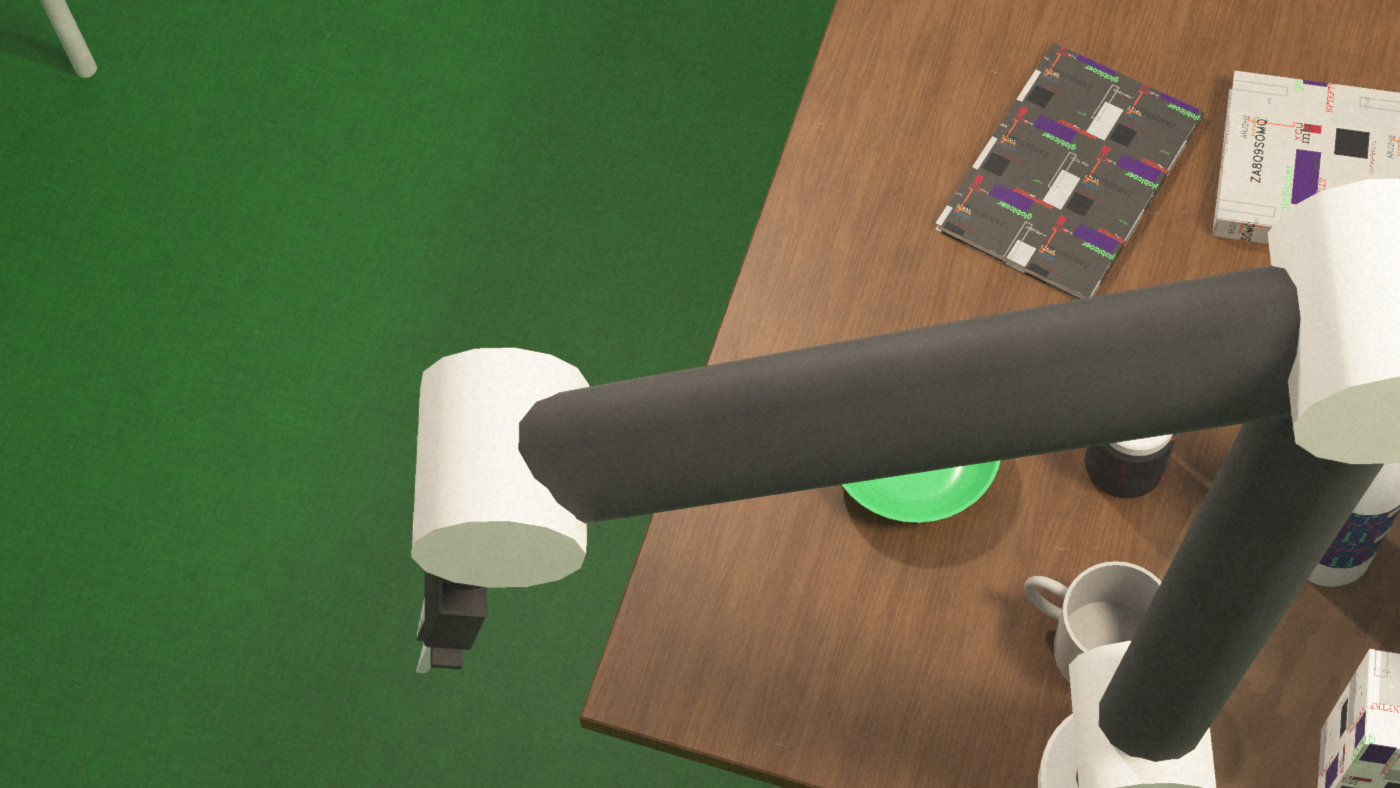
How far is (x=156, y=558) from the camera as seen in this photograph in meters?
2.75

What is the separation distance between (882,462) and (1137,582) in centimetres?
70.5

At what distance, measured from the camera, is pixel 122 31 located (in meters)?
3.10

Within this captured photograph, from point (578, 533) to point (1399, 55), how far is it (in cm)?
119.0

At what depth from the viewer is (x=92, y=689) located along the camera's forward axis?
8.801 feet

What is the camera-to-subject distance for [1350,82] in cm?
217.6

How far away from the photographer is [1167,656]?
1.53m

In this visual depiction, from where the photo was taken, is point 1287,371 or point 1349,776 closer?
point 1287,371

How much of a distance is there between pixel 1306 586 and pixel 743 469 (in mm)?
842

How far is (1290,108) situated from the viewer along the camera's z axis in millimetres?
2129

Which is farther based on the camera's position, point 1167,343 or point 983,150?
point 983,150

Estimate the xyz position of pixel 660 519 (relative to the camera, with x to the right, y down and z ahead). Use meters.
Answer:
(-0.034, 0.109, 2.009)

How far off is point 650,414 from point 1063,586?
68.9cm

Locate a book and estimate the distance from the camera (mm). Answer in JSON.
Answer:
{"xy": [1070, 172], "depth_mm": 2132}

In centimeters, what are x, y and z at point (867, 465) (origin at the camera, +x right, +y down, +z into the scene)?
(9.1, 3.9, 125.7)

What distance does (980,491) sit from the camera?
77.53 inches

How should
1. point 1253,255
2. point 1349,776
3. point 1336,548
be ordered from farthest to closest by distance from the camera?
point 1253,255
point 1336,548
point 1349,776

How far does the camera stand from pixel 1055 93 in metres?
2.17
